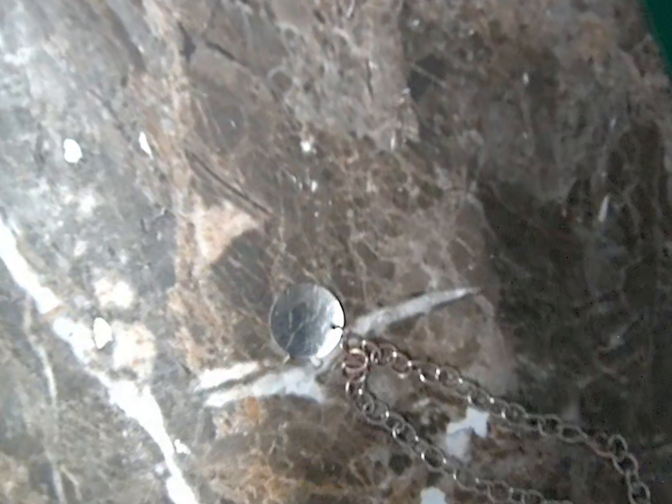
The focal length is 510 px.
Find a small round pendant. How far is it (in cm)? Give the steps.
Position in the image: (309, 320)
Endpoints: (306, 283), (306, 359)
Apparent size = 359 - 283 = 76 px
Physical size ~ 1.8 cm
Distance = focal length * physical size / apparent size = 510 * 1.8 / 76 = 12.1 cm
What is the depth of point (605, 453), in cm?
13.5
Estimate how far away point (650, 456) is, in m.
0.137
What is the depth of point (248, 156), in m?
0.118
